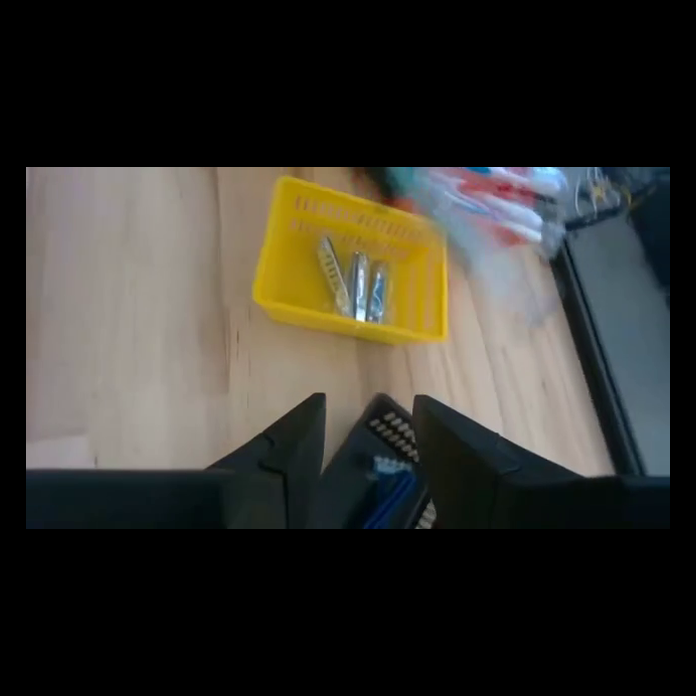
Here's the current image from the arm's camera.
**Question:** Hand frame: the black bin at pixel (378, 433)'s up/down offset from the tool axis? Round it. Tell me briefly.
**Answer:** Jog 10 cm down.

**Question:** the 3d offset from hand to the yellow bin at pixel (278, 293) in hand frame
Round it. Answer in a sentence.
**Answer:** The yellow bin at pixel (278, 293) is 7 cm to the left, 0 cm up and 19 cm forward.

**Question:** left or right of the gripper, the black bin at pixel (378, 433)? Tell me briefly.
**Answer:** Hmm, right.

